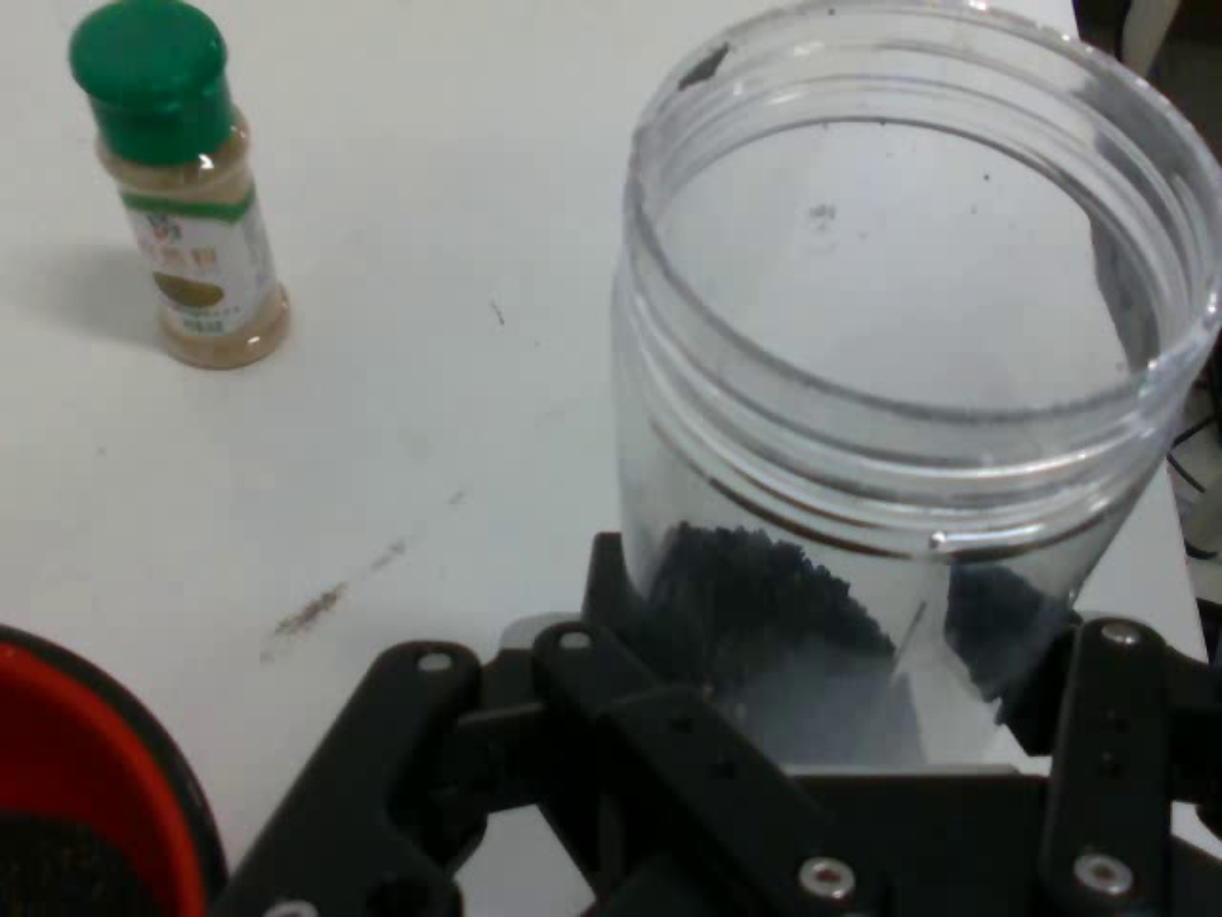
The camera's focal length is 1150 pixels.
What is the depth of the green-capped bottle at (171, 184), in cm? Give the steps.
Physical size ≈ 3.3 cm
Edges: (123, 200), (249, 160)
Size in the image = sqrt((249 - 123)^2 + (200 - 160)^2) = 132 px
Depth = focal length * physical size / size in the image = 1150 * 3.3 / 132 = 28.8 cm
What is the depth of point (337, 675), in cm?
29.7
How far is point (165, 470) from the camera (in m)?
0.331
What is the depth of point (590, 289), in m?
0.376
